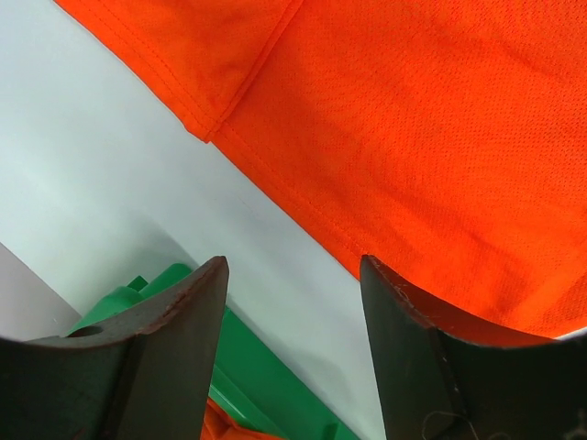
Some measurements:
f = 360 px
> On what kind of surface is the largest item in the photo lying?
It is lying on a smooth, white surface.
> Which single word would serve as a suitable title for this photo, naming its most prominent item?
Cloth
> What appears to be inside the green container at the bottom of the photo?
Orange fabric
> Out of the spot at pixel (188, 188) and the spot at pixel (308, 410), which one is the farther away?
The spot at pixel (308, 410)
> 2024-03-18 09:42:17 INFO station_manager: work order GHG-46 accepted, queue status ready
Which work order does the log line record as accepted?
GHG-46
> Could you check if the orange cloth at (413, 137) is closer to the camera than 14 inches?
Yes
